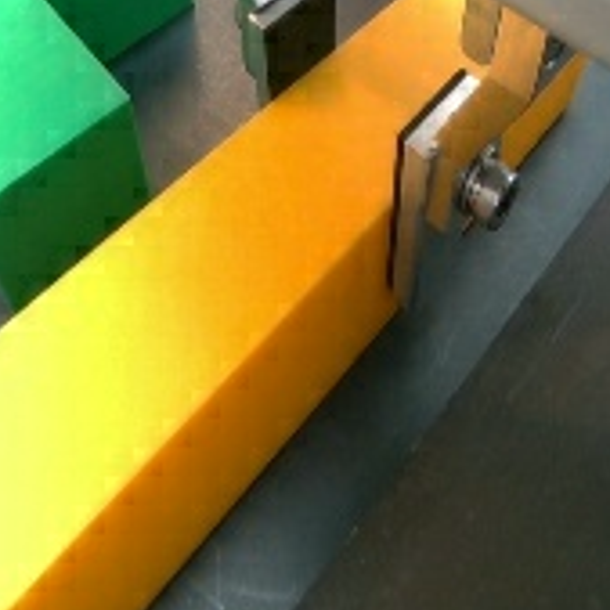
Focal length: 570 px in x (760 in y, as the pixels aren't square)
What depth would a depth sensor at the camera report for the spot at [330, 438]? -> roughly 5.4 inches
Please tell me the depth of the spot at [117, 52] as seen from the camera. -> roughly 7.8 inches
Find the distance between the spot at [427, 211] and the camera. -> roughly 4.3 inches
